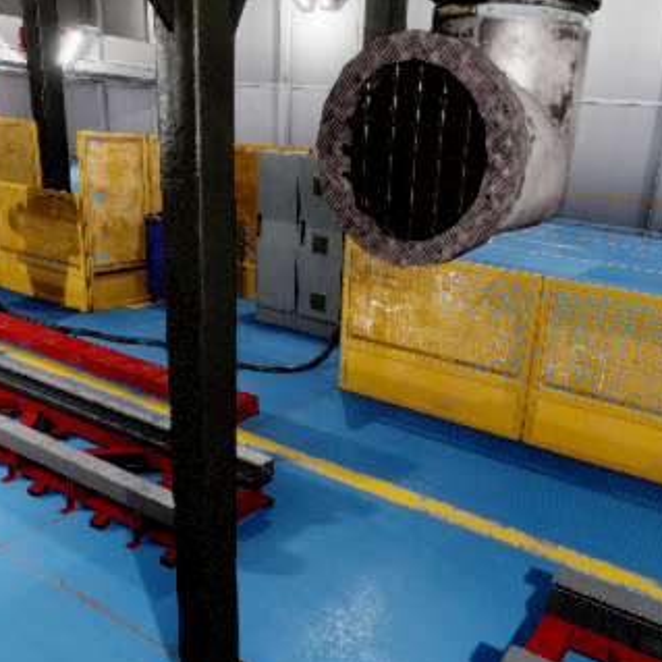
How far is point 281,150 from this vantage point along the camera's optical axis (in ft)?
28.8

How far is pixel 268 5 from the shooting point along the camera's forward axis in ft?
93.9

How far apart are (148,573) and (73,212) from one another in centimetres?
612

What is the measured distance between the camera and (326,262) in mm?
8215

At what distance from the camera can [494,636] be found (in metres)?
3.43

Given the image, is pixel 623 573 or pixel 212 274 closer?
pixel 212 274

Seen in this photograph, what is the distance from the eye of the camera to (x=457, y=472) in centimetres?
518

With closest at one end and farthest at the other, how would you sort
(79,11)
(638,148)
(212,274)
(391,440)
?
(212,274)
(391,440)
(638,148)
(79,11)

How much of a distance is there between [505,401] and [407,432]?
36.2 inches

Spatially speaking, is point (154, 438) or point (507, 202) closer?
point (507, 202)

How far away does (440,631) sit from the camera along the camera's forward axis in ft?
11.4

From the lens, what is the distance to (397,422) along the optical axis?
19.9 ft

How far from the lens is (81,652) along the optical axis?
11.0ft

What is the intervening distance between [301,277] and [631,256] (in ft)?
37.5

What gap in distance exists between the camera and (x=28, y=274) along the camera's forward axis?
9.80 metres

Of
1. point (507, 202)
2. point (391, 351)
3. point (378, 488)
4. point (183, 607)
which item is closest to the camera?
point (507, 202)

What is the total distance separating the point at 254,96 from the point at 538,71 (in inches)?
1179

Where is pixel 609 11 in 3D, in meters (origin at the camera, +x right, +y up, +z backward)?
(8.96, 10.17, -20.74)

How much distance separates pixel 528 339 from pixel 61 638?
3952 millimetres

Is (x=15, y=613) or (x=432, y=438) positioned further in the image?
(x=432, y=438)

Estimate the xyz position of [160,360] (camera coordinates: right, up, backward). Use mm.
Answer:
(-1796, -337, -7482)

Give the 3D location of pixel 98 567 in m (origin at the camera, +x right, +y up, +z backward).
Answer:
(-1.33, -1.39, -4.00)

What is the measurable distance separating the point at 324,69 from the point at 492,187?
2791 centimetres
